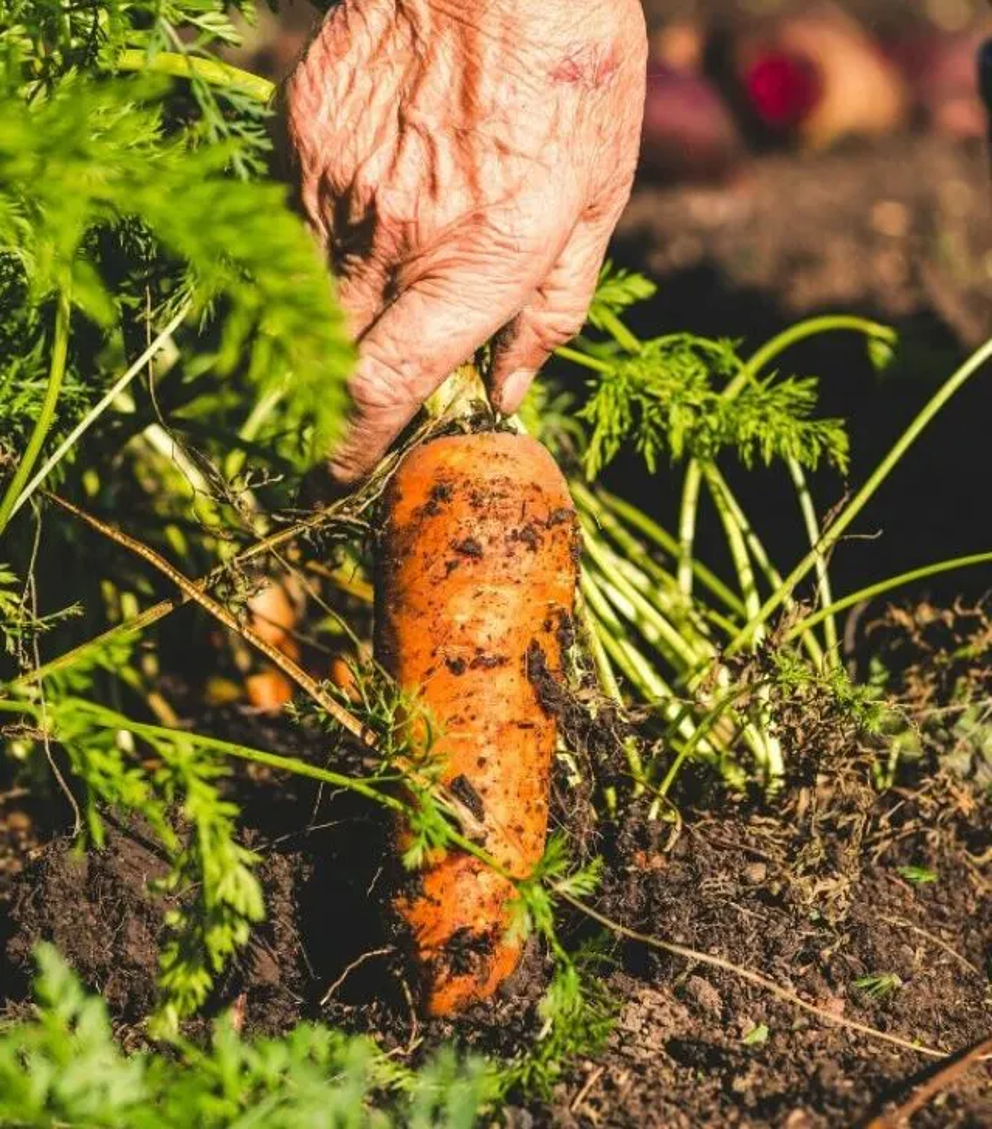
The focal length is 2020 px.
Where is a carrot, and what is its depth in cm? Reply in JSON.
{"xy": [478, 680], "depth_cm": 53.5}
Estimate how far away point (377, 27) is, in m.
0.53
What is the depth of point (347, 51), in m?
0.53
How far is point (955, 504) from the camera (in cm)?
71.5
